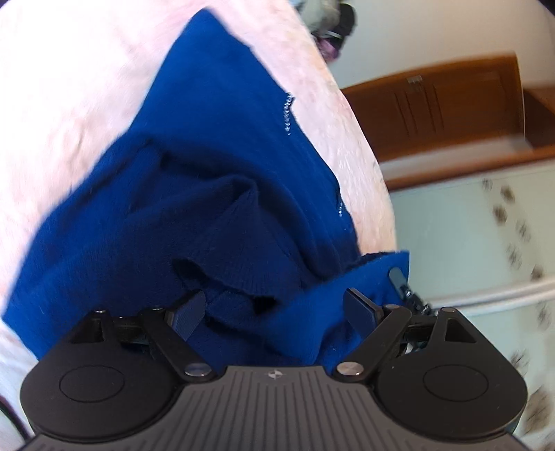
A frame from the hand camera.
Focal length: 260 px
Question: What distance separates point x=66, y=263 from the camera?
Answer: 88 millimeters

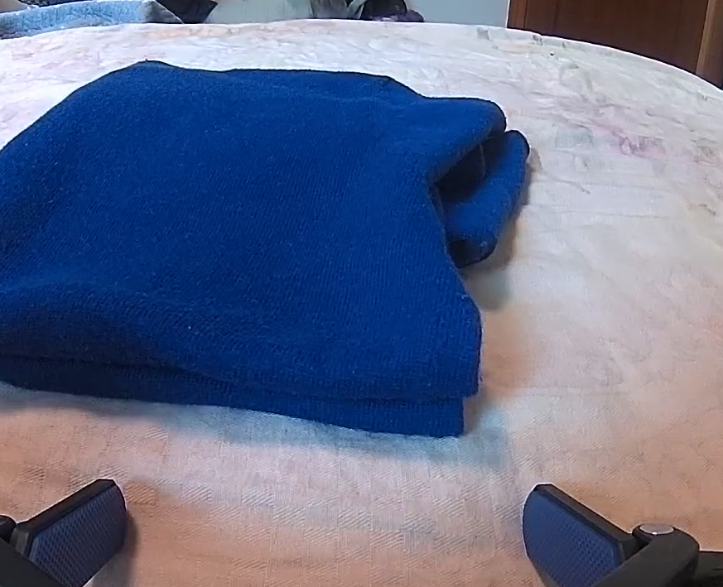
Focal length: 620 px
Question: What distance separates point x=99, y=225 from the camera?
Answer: 193 millimeters

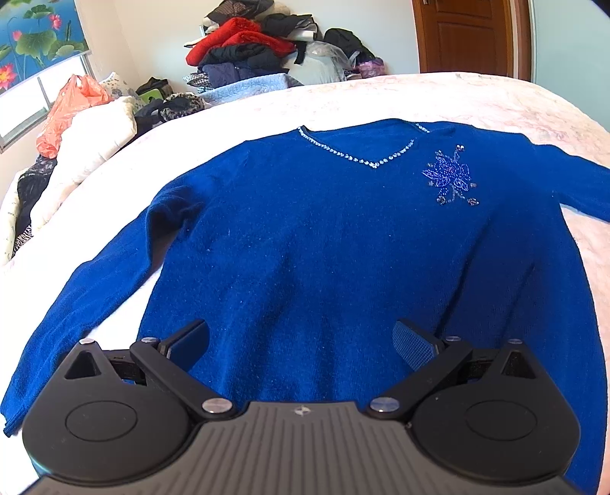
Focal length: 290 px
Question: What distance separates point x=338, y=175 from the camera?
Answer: 311 millimeters

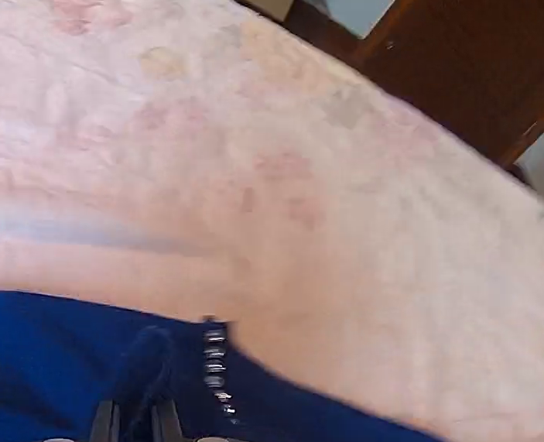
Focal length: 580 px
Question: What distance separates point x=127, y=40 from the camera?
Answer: 360 millimeters

